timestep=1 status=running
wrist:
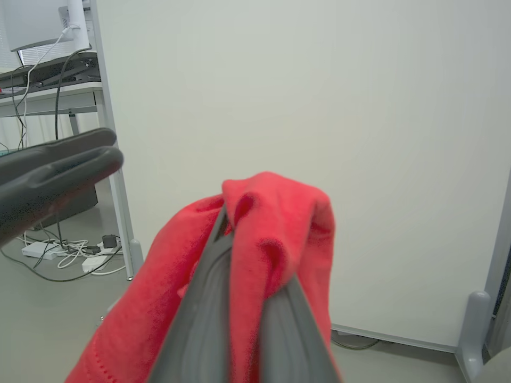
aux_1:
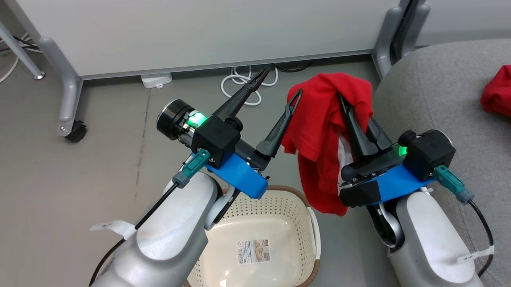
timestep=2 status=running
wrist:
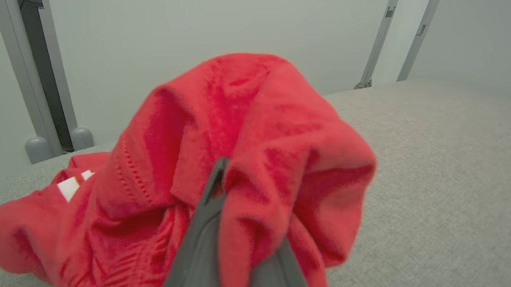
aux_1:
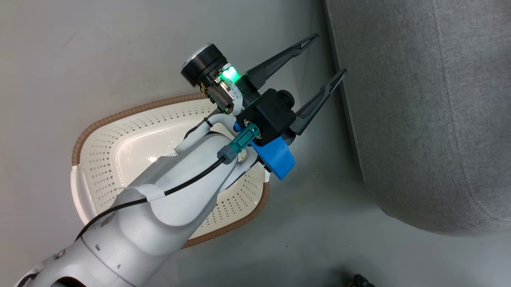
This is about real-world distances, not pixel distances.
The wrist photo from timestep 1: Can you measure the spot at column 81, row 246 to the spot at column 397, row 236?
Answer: 137.3 centimetres
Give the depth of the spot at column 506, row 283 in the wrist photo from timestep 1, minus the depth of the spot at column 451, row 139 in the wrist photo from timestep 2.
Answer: 18.2 centimetres
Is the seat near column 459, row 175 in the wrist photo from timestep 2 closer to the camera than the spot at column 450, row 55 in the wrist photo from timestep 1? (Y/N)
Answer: Y
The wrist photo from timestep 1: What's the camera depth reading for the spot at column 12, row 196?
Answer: 8.6 centimetres
